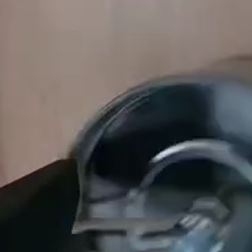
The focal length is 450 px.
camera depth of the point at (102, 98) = 19 cm
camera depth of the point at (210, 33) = 18 cm
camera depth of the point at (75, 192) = 11 cm
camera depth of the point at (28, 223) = 9 cm
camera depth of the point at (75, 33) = 19 cm
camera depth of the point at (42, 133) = 20 cm
